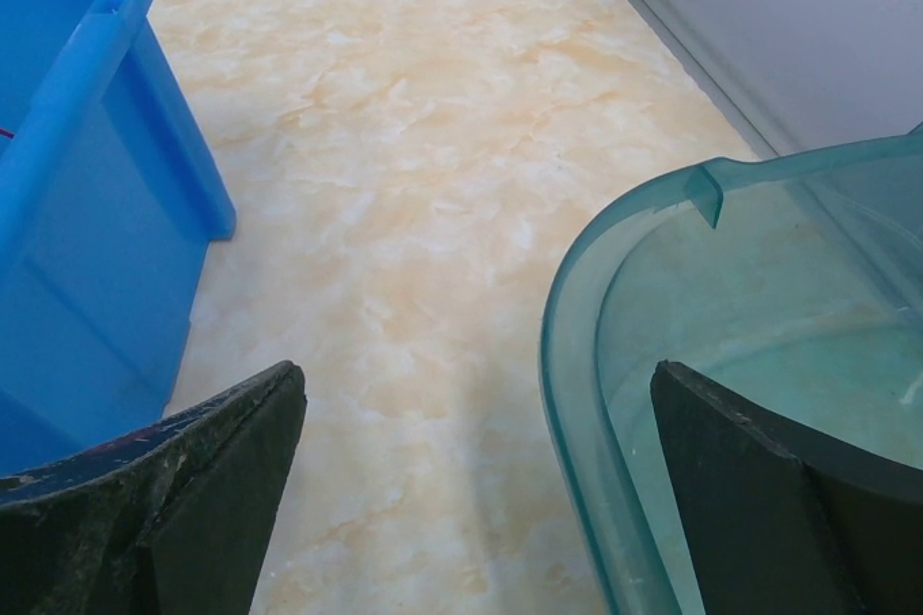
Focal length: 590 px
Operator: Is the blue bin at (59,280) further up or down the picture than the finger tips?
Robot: The blue bin at (59,280) is further up in the picture.
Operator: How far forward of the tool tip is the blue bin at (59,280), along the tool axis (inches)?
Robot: Looks like 1.0 inches.
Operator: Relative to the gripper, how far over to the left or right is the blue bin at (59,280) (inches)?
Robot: 4.6 inches left or so.
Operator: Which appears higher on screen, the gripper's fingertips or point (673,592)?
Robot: The gripper's fingertips are higher in the photo.
